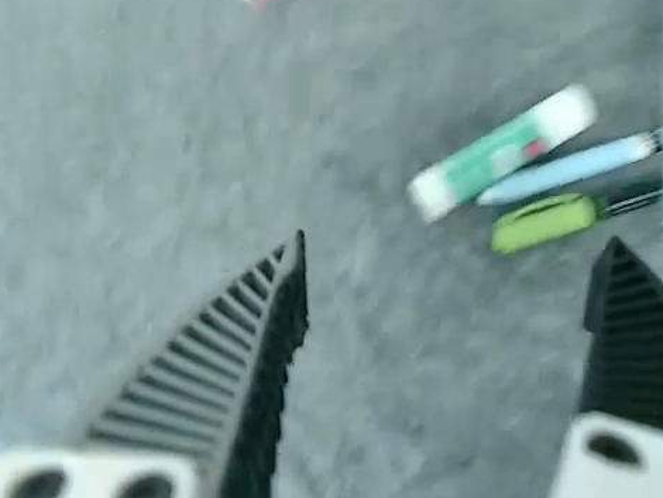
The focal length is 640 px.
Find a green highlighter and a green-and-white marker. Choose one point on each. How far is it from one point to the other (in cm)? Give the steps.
Green highlighter: pixel (556, 216), depth ≈ 25.7 cm
Green-and-white marker: pixel (453, 181), depth ≈ 26.9 cm
Offset across the image ≈ 4.2 cm
Depth offset = 26.9 − 25.7 = 1.2 cm
Straight-line distance = √(offset across the image² + depth offset²) = √(4.2² + 1.2²) = 4.4 cm
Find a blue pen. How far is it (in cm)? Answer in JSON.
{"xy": [612, 155], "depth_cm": 26.2}
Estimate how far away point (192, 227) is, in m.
0.293
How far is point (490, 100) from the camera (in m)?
0.279
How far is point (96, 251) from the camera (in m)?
0.296
